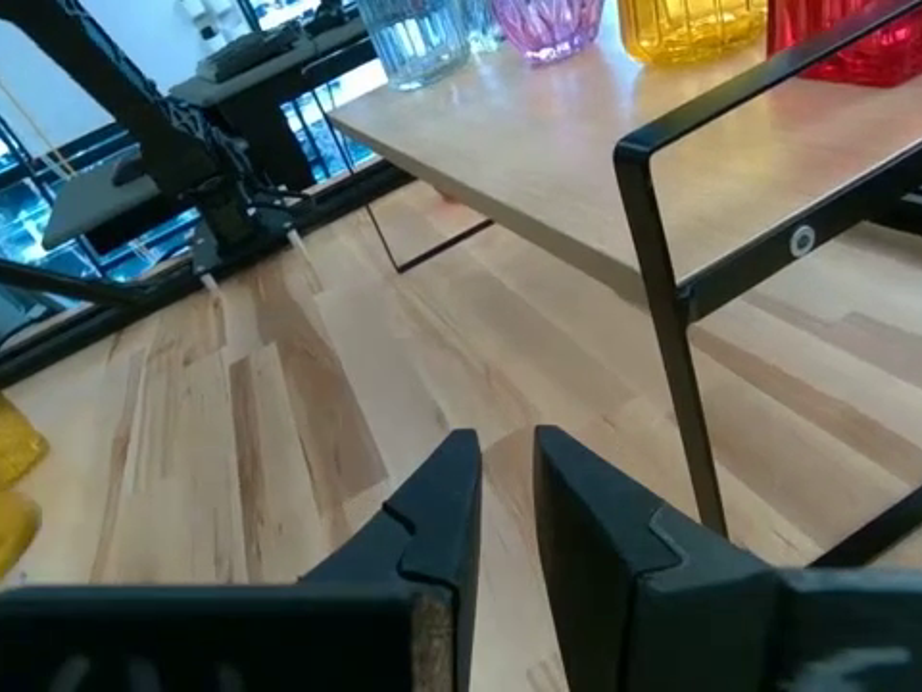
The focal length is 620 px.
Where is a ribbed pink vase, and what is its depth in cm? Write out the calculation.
Location: (552, 27)
Edge pixels: (504, 31), (598, 31)
Apparent span = 598 - 504 = 94 px
Physical span: about 5.1 cm
Distance from the camera = focal length * physical span / apparent span = 620 * 5.1 / 94 = 33.6 cm
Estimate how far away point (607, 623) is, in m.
0.068
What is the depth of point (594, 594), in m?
0.072
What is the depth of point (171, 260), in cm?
77.6
